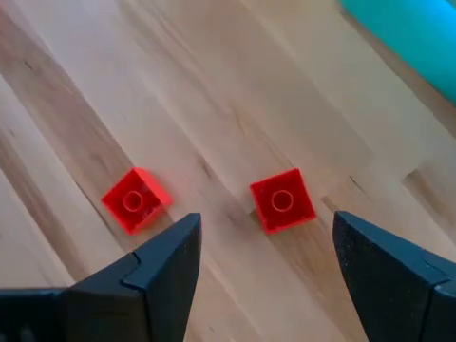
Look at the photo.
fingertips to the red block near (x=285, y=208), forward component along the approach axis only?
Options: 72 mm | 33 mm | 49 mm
72 mm

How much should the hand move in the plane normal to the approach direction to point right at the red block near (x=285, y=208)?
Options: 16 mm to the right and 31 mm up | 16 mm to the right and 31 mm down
16 mm to the right and 31 mm down

